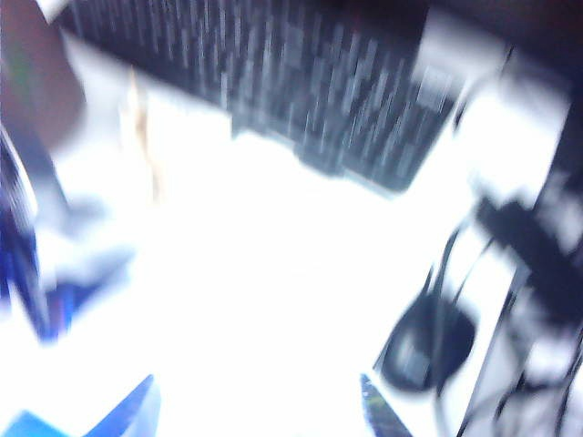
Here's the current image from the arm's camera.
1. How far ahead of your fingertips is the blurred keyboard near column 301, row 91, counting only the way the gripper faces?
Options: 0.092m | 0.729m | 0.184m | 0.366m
0.366m
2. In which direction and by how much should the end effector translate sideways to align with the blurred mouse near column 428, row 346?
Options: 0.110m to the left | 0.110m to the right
0.110m to the right
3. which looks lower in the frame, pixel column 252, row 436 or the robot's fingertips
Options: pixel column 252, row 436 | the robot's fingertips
pixel column 252, row 436
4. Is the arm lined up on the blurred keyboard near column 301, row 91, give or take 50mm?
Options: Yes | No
Yes
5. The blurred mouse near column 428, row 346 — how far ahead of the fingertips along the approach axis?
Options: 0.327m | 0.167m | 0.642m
0.167m
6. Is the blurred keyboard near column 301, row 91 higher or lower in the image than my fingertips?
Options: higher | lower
higher
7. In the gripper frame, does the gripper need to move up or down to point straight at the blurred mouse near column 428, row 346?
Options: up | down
down
